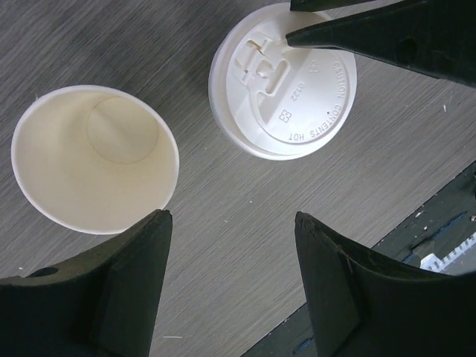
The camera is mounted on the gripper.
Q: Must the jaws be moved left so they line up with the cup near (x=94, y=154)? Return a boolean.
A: true
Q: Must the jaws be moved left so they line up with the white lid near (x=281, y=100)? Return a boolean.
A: false
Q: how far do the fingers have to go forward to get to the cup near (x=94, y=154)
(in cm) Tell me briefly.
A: To be level with the cup near (x=94, y=154), the gripper must still advance 10.0cm.
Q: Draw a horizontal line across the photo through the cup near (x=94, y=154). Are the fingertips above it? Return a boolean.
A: False.
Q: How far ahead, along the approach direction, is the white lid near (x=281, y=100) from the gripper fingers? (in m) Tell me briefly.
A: Along the tool axis, the white lid near (x=281, y=100) sits beyond the tool tip by 0.057m.
